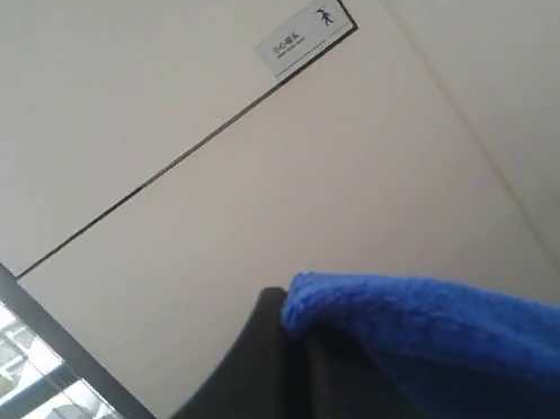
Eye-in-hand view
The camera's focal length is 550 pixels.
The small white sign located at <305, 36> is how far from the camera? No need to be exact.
About 87 centimeters.
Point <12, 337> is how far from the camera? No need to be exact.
About 107 centimeters.
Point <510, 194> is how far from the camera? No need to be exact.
About 99 centimeters.
